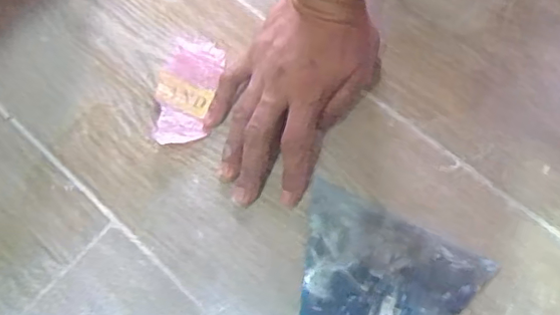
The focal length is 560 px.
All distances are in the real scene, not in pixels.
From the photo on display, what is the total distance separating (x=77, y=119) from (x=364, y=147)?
234 mm

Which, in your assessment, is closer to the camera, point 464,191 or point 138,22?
point 464,191

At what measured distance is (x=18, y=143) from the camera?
47.0cm

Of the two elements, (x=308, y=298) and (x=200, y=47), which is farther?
(x=200, y=47)

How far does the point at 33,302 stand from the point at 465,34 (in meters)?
0.395

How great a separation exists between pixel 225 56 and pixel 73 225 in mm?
175

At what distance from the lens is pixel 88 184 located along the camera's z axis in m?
0.458

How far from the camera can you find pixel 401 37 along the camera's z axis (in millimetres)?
470

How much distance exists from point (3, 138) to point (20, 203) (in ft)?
0.186

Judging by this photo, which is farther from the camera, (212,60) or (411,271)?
(212,60)

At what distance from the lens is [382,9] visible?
1.578ft

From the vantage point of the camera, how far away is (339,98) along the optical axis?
1.420 ft

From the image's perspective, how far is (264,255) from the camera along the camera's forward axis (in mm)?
428

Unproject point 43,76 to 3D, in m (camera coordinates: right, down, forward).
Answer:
(-0.197, -0.070, 0.485)

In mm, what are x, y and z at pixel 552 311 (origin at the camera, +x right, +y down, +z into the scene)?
(192, 106, 401)

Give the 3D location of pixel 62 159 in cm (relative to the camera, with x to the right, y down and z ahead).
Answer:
(-17.0, -0.2, 46.5)

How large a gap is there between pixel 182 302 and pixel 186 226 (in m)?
0.054

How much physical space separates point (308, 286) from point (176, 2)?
0.886ft

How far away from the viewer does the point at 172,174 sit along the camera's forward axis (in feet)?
1.486

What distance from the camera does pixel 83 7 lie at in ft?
1.659

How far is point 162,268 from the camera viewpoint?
1.426 ft
